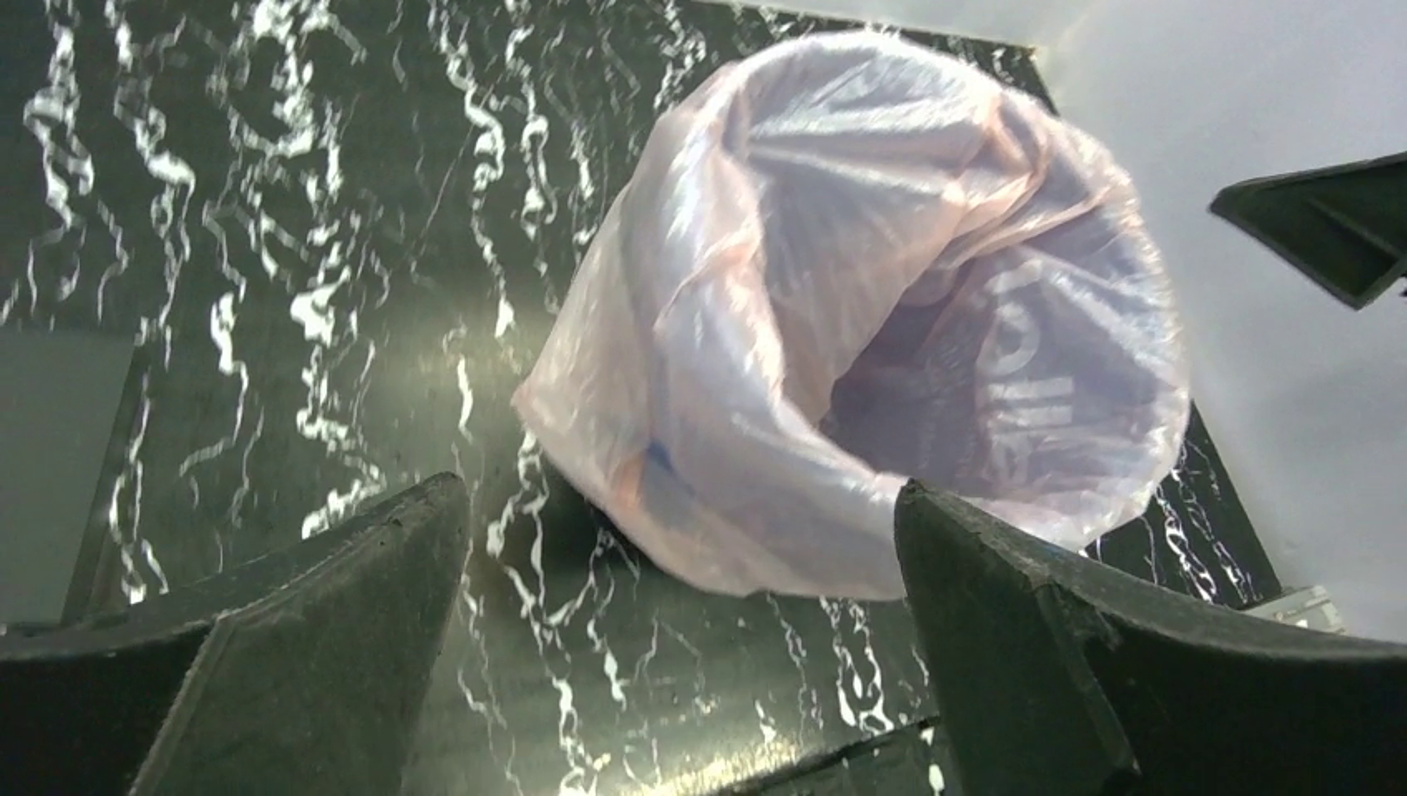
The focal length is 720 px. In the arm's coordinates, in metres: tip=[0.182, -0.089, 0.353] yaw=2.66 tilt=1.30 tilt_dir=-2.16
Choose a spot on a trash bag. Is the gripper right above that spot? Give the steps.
Trash bag: at (866, 314)
Spot straight below the gripper: (486, 638)
Offset right in the image ~ 0.166 m
Offset up in the image ~ 0.161 m
Image right, in the arm's axes = (cos(yaw), sin(yaw)) = (cos(2.66), sin(2.66)) = (-0.886, 0.463)
Image up, in the arm's axes = (-sin(yaw), cos(yaw)) = (-0.463, -0.886)
Move = offset right * image right + offset up * image up = 0.166 * (-0.886, 0.463) + 0.161 * (-0.463, -0.886) = (-0.222, -0.066) m
New position = tip + move = (0.182, -0.089) + (-0.222, -0.066) = (-0.040, -0.155) m
Distance to move = sqrt((-0.222)**2 + (-0.066)**2) = 0.232 m
Lined up (within 0.02 m)? 0.232 >= 0.02, so no
